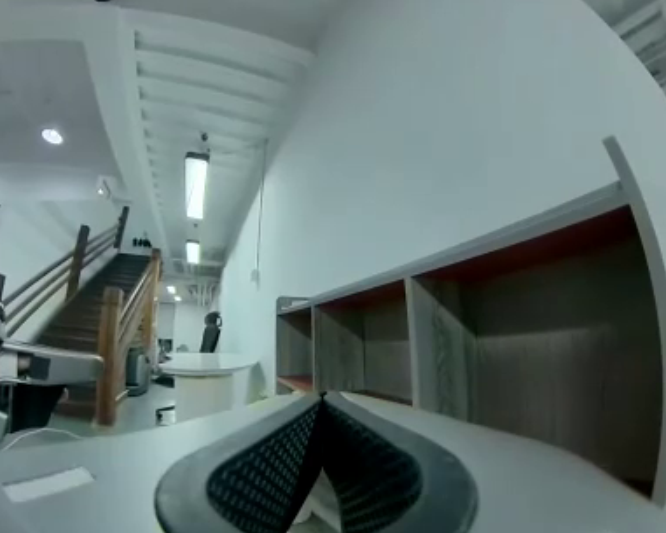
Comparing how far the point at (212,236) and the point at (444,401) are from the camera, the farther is the point at (212,236).
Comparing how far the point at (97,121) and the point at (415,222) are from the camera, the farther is the point at (97,121).
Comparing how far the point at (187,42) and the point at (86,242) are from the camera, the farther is the point at (86,242).
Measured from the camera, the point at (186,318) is 13.6 feet away.
